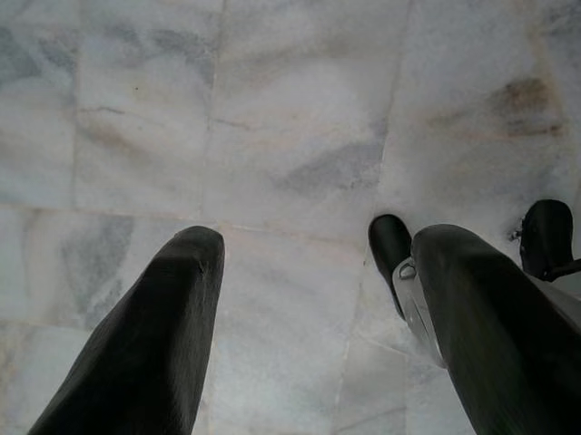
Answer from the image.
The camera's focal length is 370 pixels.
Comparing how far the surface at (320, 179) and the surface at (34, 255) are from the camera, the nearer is the surface at (320, 179).
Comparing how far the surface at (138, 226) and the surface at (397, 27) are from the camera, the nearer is the surface at (397, 27).
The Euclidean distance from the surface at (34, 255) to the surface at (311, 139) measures 61.3 cm.
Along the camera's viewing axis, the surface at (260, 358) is 68.7 cm out.
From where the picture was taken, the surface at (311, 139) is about 63.9 cm away.
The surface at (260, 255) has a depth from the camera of 67.0 cm.
